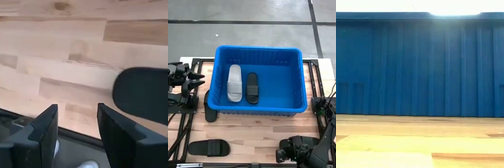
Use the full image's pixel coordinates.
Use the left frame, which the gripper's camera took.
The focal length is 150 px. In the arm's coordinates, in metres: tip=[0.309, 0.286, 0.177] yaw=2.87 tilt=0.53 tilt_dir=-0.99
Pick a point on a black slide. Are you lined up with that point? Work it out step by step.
Black slide: pixel (165, 100)
Going straight down, the gripper lands at: (110, 92)
Offset right in the image ≈ 0.080 m
Offset up in the image ≈ -0.009 m
Image right, in the arm's axes = (cos(yaw), sin(yaw)) = (cos(2.87), sin(2.87)) = (-0.963, 0.268)
Image up, in the arm's axes = (-sin(yaw), cos(yaw)) = (-0.268, -0.963)
Move = offset right · image right + offset up · image up = 0.080 · (-0.963, 0.268) + (-0.009) · (-0.268, -0.963) = (-0.075, 0.030) m
New position = tip + move = (0.309, 0.286) + (-0.075, 0.030) = (0.234, 0.316) m
Length of the move = √((-0.075)² + 0.030²) = 0.081 m
Lined up (within 0.02 m)? 0.081 ≥ 0.02, so no
